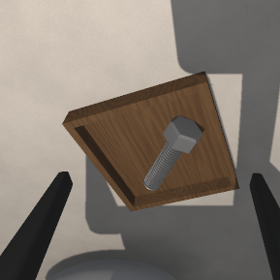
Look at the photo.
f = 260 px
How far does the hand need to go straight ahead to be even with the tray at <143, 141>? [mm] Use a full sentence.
Depth-wise, along the approach, the tray at <143, 141> lies in front of the fingers by 29 millimetres.
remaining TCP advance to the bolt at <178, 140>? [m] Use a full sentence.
Moving straight along its axis, the tool tip reaches the level of the bolt at <178, 140> after 0.010 metres.
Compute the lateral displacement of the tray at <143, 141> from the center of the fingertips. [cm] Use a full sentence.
The lateral shift required before the jaws line up with the tray at <143, 141> is 1.3 centimetres left.
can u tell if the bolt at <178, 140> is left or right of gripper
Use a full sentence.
The lateral correction needed for the bolt at <178, 140> is to the right.
